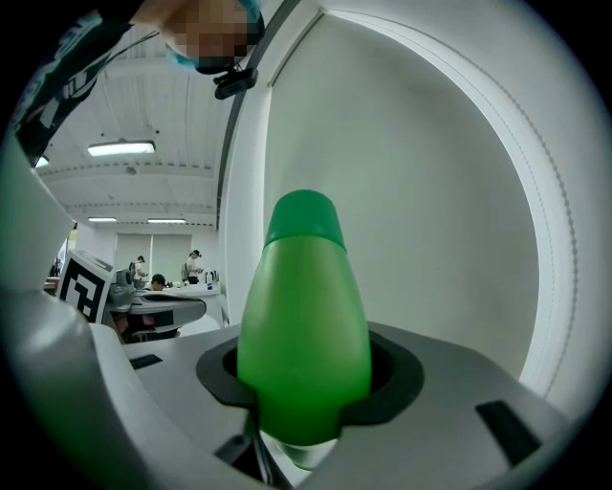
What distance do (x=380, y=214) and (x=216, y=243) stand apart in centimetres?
706.4

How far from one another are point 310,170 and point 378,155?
0.716 ft

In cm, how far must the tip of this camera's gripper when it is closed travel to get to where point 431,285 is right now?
16.8

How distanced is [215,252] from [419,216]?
709.9 centimetres

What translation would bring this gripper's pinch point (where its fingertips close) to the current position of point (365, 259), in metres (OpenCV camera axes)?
(0.108, -0.025, 0.129)

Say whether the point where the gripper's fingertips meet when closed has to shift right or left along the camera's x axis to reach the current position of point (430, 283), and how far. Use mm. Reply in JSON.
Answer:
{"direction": "right", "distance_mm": 163}

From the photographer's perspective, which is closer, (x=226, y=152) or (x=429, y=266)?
(x=429, y=266)

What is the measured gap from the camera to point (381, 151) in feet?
0.680

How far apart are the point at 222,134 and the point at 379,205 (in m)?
2.344

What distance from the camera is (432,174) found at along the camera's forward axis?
143 mm

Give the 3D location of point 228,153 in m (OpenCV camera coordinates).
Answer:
(-1.339, -1.535, 2.051)

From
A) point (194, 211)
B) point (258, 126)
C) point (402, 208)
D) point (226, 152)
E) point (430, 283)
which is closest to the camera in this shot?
point (430, 283)

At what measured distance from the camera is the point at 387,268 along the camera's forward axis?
7.87 inches

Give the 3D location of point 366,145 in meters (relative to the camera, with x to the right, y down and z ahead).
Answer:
(0.114, -0.185, 0.231)

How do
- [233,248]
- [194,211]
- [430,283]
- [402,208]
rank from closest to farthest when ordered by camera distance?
[430,283] → [402,208] → [233,248] → [194,211]

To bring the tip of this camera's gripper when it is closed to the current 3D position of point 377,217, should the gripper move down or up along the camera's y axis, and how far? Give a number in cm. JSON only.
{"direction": "up", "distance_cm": 9.5}

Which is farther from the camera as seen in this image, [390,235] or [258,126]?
[258,126]

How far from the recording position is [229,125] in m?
1.512

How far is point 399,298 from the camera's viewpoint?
0.178m

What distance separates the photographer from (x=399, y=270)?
0.184 m

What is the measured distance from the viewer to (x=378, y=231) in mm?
218

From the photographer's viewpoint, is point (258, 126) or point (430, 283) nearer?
point (430, 283)

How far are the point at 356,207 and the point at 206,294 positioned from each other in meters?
1.721

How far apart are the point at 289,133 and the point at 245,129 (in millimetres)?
523

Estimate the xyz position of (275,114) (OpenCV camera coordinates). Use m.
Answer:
(-0.199, -0.839, 0.741)

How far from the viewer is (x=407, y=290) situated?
169 mm

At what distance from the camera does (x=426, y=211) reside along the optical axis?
0.155 m
